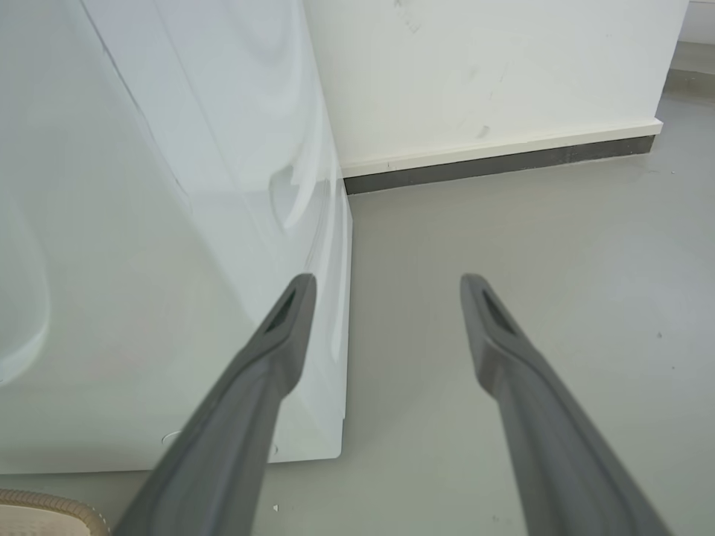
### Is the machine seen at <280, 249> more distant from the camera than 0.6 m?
No

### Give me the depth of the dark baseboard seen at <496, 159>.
~0.79 m

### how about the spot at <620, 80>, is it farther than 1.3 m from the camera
No

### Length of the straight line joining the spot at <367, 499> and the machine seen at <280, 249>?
~0.30 m

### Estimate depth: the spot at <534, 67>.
~0.66 m

